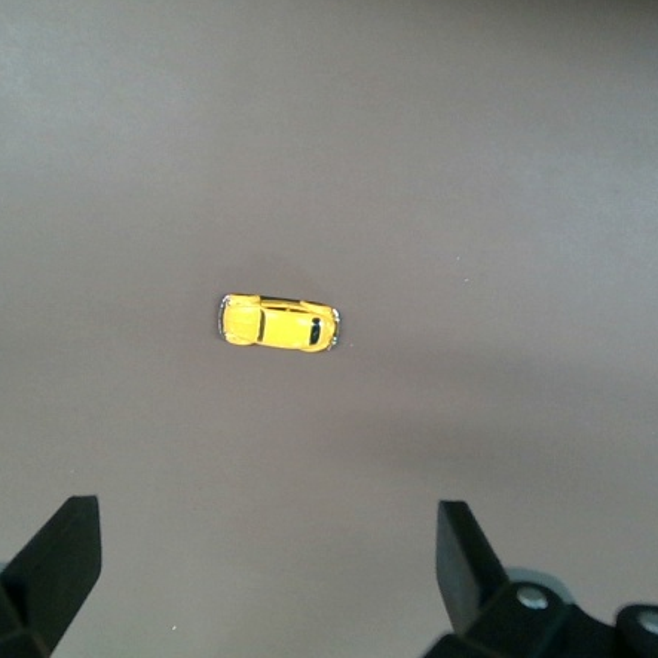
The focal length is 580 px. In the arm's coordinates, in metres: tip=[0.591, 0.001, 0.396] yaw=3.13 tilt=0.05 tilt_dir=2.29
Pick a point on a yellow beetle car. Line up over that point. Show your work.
Yellow beetle car: pixel (275, 323)
Going straight down, the gripper lands at: (282, 306)
Error right in the image: about -0.006 m
Error up in the image: about -0.014 m
Image right, in the arm's axes = (cos(yaw), sin(yaw)) = (cos(3.13), sin(3.13)) = (-1.000, 0.012)
Image up, in the arm's axes = (-sin(yaw), cos(yaw)) = (-0.012, -1.000)
Move = error right * image right + error up * image up = -0.006 * (-1.000, 0.012) + (-0.014) * (-0.012, -1.000) = (0.006, 0.014) m
Goal = tip + move = (0.591, 0.001) + (0.006, 0.014) = (0.597, 0.015) m
Distance to move = sqrt(0.006^2 + 0.014^2) = 0.015 m
Lined up to begin with (within 0.02 m)? 0.015 < 0.02, so yes
